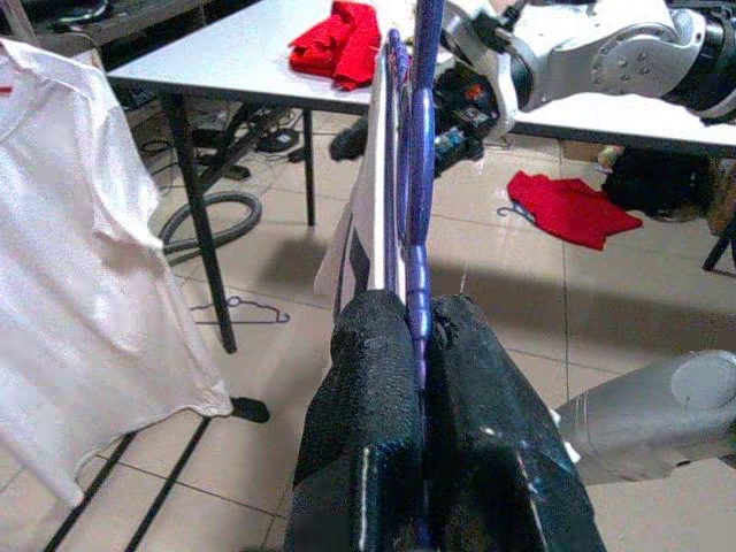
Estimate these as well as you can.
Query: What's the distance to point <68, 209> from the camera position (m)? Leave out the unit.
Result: 0.637
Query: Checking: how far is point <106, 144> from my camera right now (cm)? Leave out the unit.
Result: 59.2
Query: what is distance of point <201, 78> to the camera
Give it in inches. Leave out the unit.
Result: 28.0
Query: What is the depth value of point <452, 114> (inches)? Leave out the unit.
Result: 11.5
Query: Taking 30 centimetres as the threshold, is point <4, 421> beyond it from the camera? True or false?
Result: true
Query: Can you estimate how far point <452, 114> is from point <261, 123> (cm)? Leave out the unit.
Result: 84.3
